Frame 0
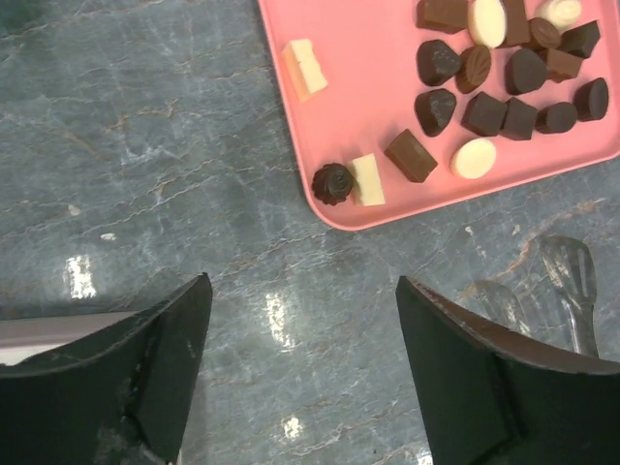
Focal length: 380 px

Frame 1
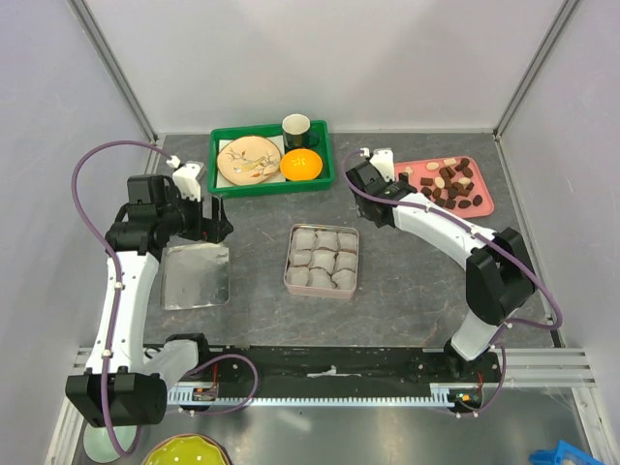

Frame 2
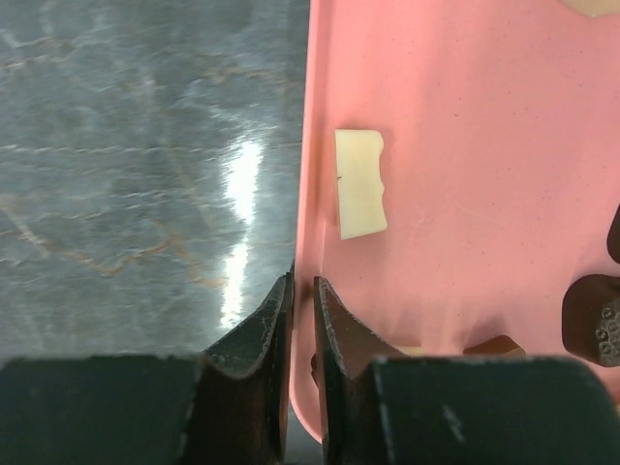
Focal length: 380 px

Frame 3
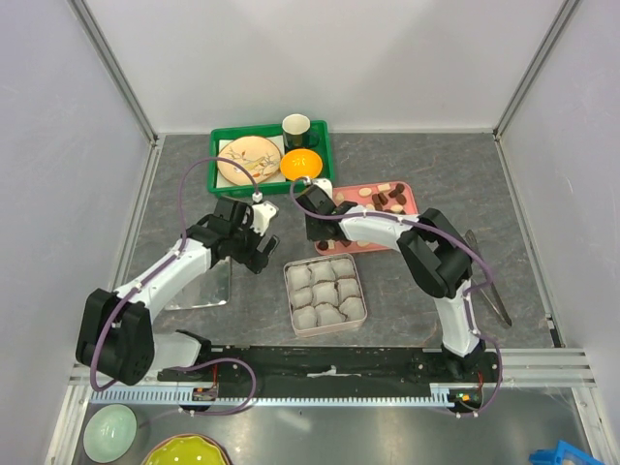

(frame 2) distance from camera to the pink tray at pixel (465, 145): 14 cm
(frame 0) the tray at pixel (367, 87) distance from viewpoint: 28 cm
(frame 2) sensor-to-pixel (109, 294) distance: 17 cm
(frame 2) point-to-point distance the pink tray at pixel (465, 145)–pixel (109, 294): 16 cm
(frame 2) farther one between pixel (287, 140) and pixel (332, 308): Pixel (287, 140)
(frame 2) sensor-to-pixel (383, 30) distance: 13 cm
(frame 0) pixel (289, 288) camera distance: 27 cm
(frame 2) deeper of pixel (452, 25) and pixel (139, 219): Pixel (139, 219)
